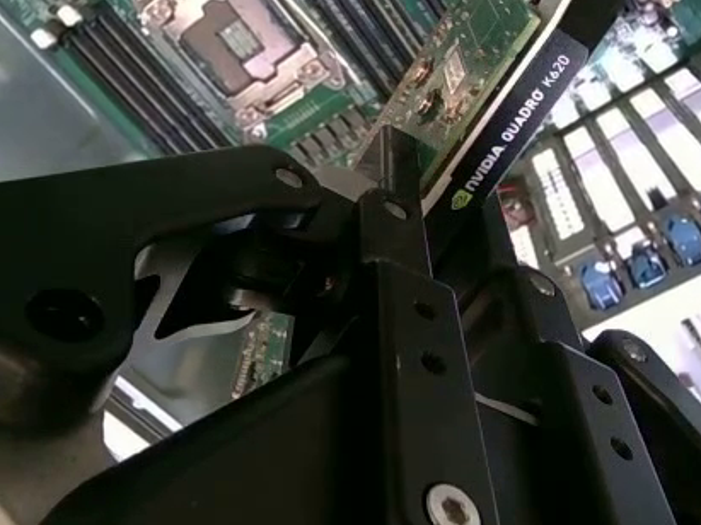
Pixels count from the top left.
Question: What is the depth value of the spot at pixel (650, 399)? Tell me briefly.
Answer: Its depth is about 100mm.

Question: What distance is there between the spot at pixel (650, 399) and the spot at pixel (149, 23)? Tell me briefly.
Answer: Around 326mm, point to point.

Question: How far apart are the spot at pixel (161, 63) and the spot at pixel (640, 273) in real space, point to point? Tell me briefly.
Answer: Roughly 265mm.

